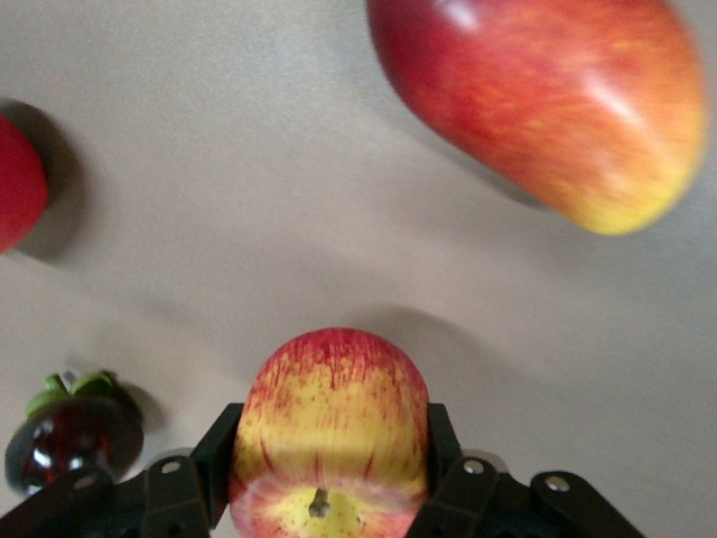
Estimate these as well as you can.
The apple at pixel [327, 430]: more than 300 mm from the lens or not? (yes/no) No.
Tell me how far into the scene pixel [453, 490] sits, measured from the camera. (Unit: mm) The depth is 102 mm.
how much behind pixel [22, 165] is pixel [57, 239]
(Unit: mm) Just about 39 mm.
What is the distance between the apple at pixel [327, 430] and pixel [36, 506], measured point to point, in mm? About 70 mm apart.
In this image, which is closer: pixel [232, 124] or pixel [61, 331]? The closer one is pixel [232, 124].
